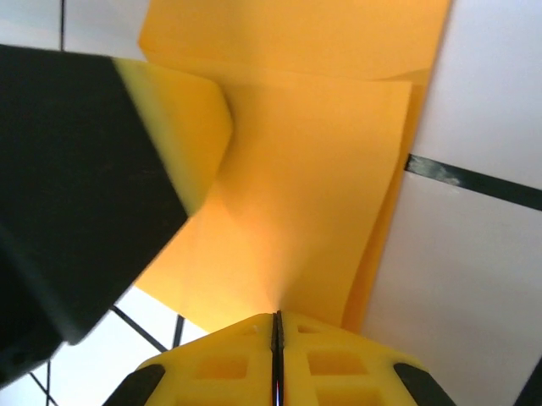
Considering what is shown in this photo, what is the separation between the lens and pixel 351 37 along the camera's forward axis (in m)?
0.081

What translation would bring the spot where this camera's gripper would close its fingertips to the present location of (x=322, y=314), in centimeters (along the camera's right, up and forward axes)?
(1.3, 0.4, 0.2)

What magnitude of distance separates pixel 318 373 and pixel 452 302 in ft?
0.114

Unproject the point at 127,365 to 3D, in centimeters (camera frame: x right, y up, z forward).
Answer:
(-6.7, -7.5, 15.6)

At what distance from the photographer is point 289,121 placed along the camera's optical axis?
3.66 inches

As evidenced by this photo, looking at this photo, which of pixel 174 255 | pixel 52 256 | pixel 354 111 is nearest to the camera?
pixel 52 256

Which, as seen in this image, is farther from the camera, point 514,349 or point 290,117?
point 290,117

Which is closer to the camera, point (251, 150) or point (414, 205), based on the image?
point (414, 205)

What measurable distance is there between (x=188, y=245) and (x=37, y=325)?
57 mm

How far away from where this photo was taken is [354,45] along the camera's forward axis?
80 mm

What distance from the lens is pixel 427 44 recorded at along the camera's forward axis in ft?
0.236

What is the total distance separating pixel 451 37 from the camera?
69 millimetres

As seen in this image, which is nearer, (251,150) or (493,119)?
(493,119)

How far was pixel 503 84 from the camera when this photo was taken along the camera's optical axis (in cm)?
6.6

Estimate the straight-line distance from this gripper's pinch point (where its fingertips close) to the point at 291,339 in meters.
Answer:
0.021

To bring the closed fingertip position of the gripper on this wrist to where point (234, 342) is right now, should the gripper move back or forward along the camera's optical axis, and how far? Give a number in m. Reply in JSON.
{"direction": "back", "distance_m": 0.022}

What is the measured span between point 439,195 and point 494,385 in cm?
4.4

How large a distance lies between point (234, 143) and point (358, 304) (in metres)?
0.060

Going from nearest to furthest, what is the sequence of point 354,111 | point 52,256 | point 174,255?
point 52,256, point 354,111, point 174,255

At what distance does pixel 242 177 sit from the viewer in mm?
104

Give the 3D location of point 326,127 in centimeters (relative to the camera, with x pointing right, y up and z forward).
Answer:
(1.5, 2.1, 8.7)

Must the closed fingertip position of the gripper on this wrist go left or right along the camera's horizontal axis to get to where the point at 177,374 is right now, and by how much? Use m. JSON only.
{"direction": "left", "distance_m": 0.019}

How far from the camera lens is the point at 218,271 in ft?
0.379

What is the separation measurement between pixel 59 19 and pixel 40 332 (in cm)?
14.4

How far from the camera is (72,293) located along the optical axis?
6.5 cm

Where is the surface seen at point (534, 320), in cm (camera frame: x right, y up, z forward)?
(5.4, -2.4, 6.8)
